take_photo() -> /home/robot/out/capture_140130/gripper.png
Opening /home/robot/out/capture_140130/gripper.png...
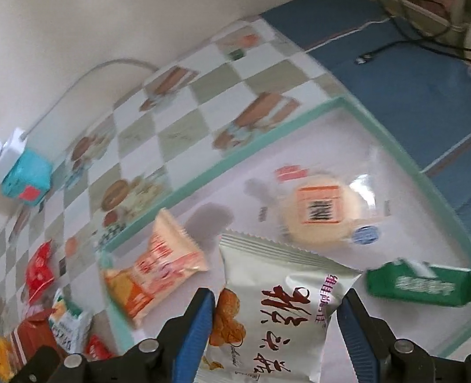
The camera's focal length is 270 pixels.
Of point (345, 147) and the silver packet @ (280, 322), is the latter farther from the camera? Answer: no
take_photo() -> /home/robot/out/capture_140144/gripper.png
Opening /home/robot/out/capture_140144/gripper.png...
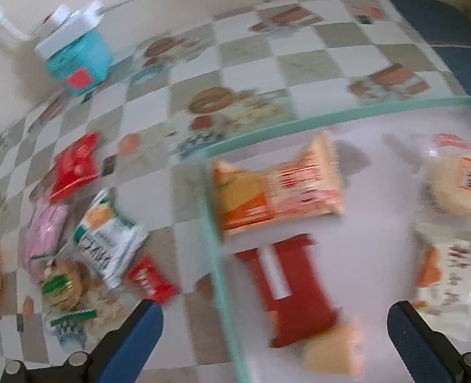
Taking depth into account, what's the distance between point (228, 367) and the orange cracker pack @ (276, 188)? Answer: ~141 millimetres
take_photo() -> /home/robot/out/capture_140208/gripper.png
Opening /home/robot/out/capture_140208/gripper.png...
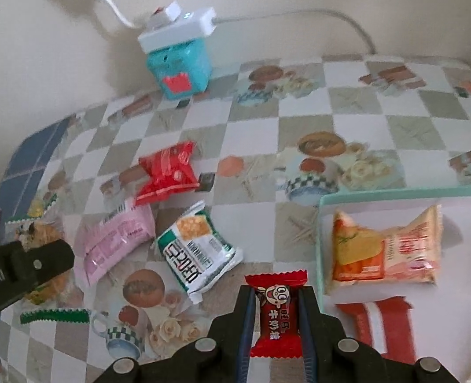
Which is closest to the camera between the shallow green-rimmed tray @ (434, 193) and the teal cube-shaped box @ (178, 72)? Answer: the shallow green-rimmed tray
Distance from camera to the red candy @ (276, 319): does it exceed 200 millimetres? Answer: no
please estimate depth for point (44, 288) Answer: ~126 millimetres
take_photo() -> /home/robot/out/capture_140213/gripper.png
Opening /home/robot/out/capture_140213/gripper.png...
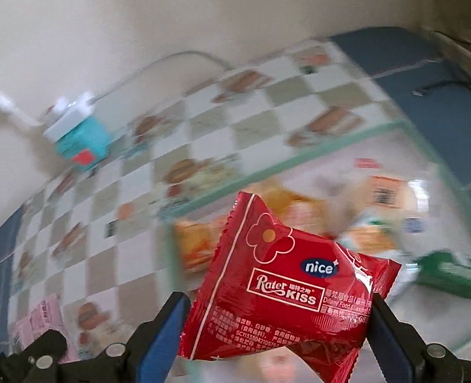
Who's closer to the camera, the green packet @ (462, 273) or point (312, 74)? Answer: the green packet @ (462, 273)
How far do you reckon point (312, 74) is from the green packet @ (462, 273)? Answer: ~356 millimetres
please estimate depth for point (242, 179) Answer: ~321 millimetres
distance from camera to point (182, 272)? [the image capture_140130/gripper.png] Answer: ~215 millimetres
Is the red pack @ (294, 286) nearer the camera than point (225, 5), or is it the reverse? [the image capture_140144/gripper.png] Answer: the red pack @ (294, 286)
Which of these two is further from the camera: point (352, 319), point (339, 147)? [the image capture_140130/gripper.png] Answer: point (339, 147)
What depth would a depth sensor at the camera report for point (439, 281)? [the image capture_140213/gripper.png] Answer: ~159 millimetres
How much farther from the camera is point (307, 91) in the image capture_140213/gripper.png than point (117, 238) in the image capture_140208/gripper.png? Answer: 121 millimetres
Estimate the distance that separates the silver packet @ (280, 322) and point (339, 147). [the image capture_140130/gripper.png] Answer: ~184 millimetres
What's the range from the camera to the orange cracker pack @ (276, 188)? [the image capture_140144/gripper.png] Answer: ~183 millimetres
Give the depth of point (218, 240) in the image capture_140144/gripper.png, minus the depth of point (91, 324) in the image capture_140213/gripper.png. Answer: -91 millimetres
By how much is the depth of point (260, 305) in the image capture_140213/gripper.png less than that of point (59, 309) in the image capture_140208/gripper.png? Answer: 37 millimetres
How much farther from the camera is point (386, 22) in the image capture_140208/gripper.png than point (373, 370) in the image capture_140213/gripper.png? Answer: 157 millimetres
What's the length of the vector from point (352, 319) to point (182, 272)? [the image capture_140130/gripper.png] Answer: ~159 millimetres
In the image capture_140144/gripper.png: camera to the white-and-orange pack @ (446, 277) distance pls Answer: ~144 millimetres
